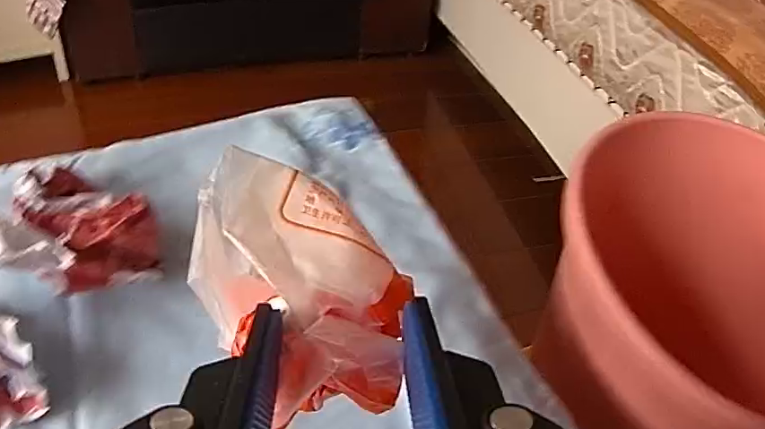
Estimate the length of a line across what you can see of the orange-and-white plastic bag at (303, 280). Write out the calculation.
Physical size ≈ 4.5 cm
Endpoints: (216, 325), (376, 244)
Apparent size = √((376 - 216)² + (325 - 244)²) = 179 px
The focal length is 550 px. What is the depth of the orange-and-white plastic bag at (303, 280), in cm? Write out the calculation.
Distance = focal length · physical size / apparent size = 550 · 4.5 / 179 = 13.8 cm
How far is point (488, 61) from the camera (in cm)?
115.2
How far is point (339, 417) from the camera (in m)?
0.196
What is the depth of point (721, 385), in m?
0.339
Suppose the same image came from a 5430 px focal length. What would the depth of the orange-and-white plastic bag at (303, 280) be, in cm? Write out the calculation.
Distance = focal length · physical size / apparent size = 5430 · 4.5 / 179 = 136.5 cm
